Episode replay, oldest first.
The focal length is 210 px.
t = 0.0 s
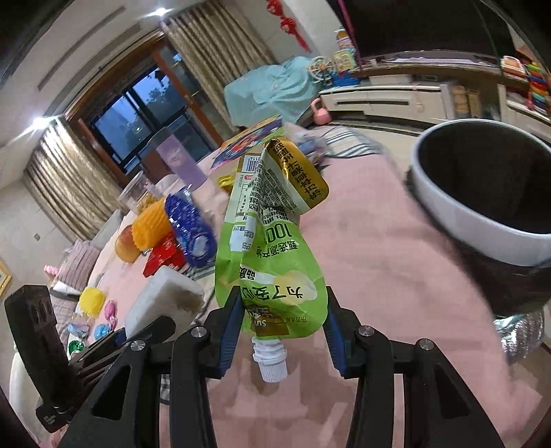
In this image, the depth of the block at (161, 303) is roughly fifteen centimetres.
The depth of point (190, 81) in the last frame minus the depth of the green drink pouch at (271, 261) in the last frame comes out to one hundred eighty-seven centimetres.
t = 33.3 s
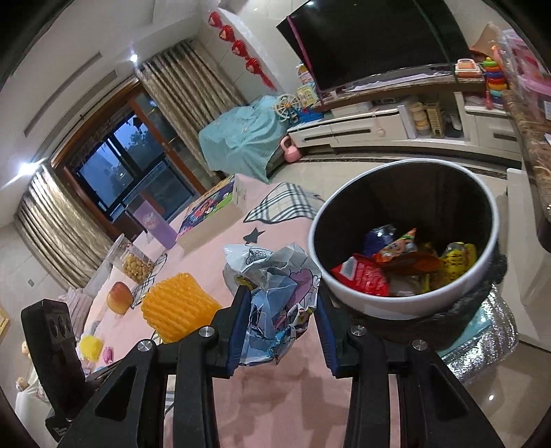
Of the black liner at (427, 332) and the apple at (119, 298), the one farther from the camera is the apple.
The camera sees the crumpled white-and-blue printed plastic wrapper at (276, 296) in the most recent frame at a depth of eleven centimetres.
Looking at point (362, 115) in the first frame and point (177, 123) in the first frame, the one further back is point (177, 123) in the first frame.
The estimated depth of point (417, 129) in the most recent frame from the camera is ninety-three centimetres.
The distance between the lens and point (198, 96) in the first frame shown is two hundred fourteen centimetres.
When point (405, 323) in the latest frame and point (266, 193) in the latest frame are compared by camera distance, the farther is point (266, 193) in the latest frame.
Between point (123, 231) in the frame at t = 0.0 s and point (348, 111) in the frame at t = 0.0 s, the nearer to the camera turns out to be point (123, 231) in the frame at t = 0.0 s.
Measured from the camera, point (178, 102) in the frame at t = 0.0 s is two hundred ninety-seven centimetres away.
